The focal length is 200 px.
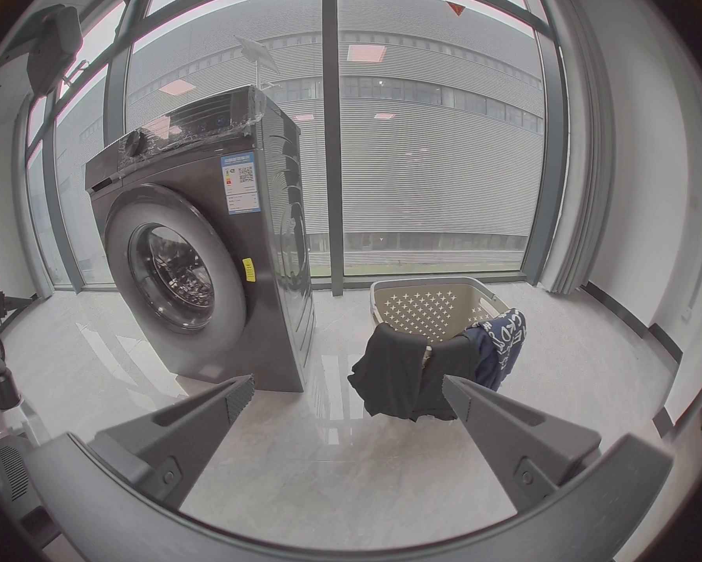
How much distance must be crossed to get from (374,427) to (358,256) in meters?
0.93

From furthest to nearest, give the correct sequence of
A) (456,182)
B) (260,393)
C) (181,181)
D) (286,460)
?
1. (456,182)
2. (260,393)
3. (286,460)
4. (181,181)

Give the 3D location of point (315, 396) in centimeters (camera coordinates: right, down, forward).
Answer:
(-11.8, 39.5, 63.8)

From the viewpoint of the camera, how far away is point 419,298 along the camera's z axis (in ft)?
2.17

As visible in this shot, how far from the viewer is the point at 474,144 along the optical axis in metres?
0.94

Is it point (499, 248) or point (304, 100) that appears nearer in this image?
point (304, 100)

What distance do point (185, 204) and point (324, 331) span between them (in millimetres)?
766

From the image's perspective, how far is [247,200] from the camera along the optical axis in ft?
1.10

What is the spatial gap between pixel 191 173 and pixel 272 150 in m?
0.17

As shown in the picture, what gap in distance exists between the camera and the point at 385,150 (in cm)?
95.9

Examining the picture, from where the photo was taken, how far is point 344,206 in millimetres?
1099

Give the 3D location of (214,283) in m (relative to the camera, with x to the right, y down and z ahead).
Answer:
(-0.295, 0.006, 0.389)

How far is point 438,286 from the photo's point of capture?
0.65 metres

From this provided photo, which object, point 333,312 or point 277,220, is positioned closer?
point 277,220

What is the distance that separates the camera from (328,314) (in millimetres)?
1046

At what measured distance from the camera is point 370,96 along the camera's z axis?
815 millimetres

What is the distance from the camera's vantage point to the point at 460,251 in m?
1.28

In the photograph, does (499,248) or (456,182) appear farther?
(499,248)

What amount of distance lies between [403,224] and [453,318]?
26.17 inches

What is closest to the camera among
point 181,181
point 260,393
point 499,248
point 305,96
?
point 181,181

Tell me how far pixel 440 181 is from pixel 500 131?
54.3 cm

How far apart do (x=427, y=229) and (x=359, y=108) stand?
0.79 metres

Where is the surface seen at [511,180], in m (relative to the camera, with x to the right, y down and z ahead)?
(1.060, -0.649, 1.049)
